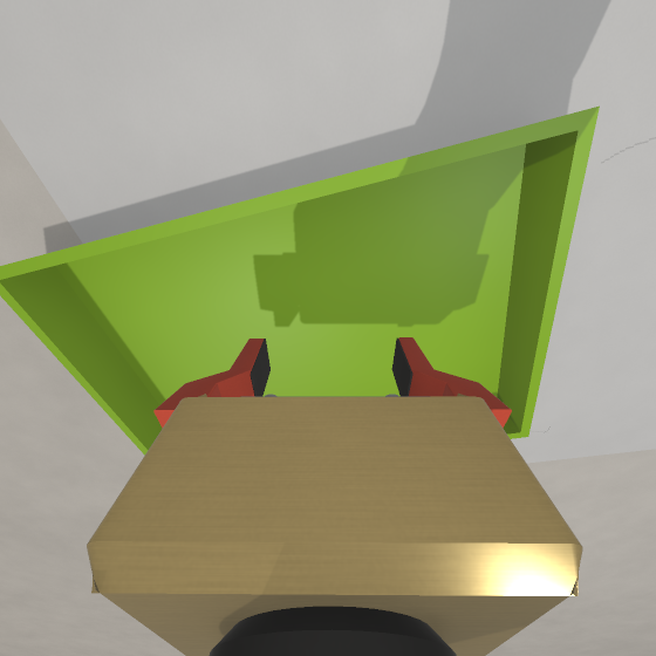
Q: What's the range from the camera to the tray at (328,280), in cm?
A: It's about 13.8 centimetres away.
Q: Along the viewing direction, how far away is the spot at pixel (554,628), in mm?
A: Close to 429 millimetres.
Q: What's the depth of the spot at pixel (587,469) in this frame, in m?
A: That's 0.220 metres.
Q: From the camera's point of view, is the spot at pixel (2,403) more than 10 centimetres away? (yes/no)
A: yes
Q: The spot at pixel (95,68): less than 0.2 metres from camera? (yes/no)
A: yes
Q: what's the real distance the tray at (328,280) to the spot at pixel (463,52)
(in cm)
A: 10.1 centimetres or so.
